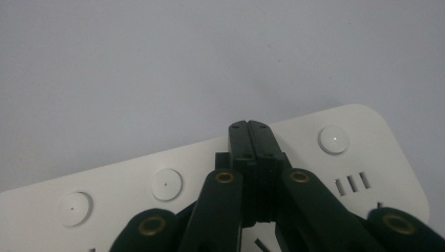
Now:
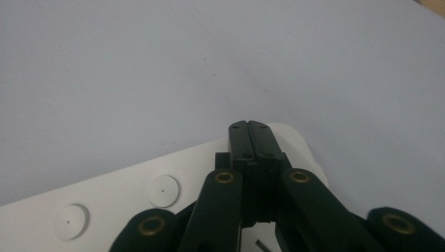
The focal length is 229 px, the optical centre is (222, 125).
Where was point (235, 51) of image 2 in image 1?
[298, 40]
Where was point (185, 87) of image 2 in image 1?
[251, 71]
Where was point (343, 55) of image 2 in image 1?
[406, 47]
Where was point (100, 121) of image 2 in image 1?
[171, 99]
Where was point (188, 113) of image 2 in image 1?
[255, 96]
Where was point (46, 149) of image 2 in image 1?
[122, 122]
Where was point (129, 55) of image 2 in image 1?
[196, 39]
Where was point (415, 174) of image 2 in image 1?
out of view
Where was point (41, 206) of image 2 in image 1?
[137, 168]
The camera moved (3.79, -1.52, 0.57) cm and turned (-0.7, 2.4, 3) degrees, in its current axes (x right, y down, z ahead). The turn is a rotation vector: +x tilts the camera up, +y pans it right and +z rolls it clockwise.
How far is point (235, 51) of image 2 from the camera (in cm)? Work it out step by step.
Match in image 1: (298, 40)
Lens distortion: small
Corrected for the turn = (298, 40) rotated by (0.7, -2.4, -3) degrees = (283, 34)
Parallax in x = 283 - 235 = 48 px
Pixels from centre = 283 - 222 = 61 px
Depth = (focal length * move right - pixels from centre * move ahead) / parallax = (229 * 3.79 - 61 * 0.57) / 48 = (867.91 - 34.77) / 48 = 833.14 / 48 = 17.4 cm
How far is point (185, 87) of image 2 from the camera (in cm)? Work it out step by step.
Match in image 1: (251, 71)
Lens distortion: small
Corrected for the turn = (251, 71) rotated by (0.7, -2.4, -3) degrees = (238, 67)
Parallax in x = 238 - 185 = 53 px
Pixels from centre = 238 - 222 = 16 px
Depth = (focal length * move right - pixels from centre * move ahead) / parallax = (229 * 3.79 - 16 * 0.57) / 53 = (867.91 - 9.12) / 53 = 858.79 / 53 = 16.2 cm
